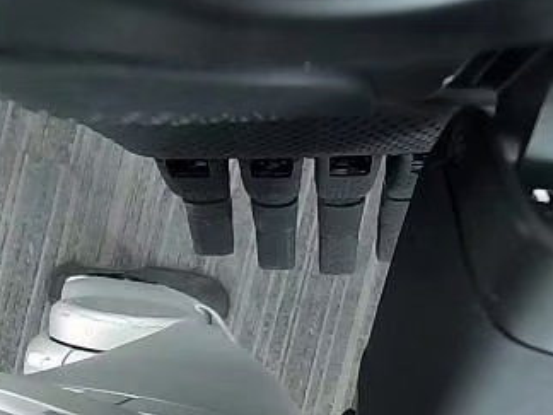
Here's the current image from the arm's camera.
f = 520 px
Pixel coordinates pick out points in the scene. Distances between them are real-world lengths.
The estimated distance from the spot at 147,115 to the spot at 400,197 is 89 mm.
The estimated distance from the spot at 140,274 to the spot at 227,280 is 90 mm.
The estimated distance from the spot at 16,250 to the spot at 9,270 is 21 mm.
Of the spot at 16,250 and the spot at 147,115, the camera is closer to the spot at 147,115.
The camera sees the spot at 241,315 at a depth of 557 mm.
